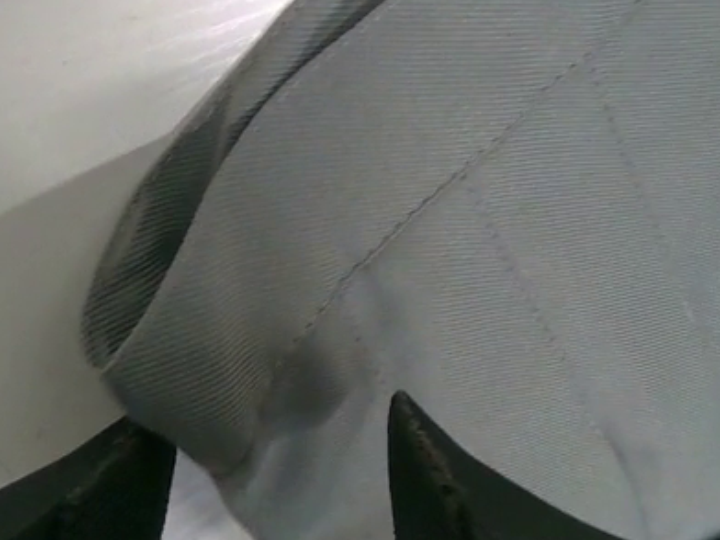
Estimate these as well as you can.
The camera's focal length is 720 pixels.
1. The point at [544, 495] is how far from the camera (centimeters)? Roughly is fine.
~20 cm
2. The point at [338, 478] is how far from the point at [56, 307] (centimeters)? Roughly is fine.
~7 cm
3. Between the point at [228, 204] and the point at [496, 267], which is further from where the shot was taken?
The point at [496, 267]
